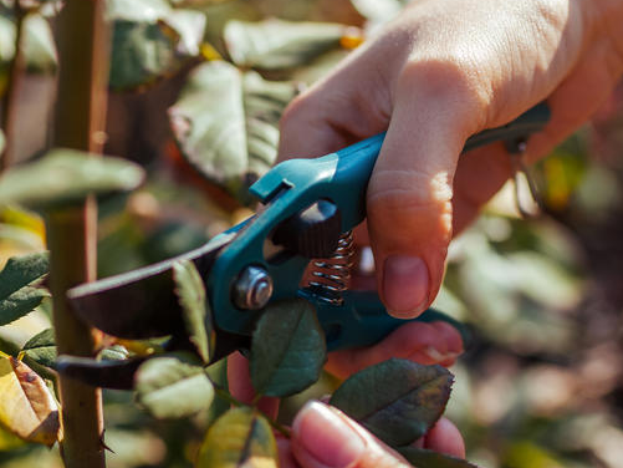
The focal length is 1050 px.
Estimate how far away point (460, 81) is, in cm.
40.8
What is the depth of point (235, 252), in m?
0.336
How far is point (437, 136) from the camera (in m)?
0.395
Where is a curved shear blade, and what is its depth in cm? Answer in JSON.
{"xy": [142, 296], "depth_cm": 31.2}
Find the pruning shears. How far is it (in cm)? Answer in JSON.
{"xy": [269, 263], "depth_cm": 35.6}
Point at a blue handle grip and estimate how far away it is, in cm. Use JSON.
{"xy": [352, 209], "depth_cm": 38.7}
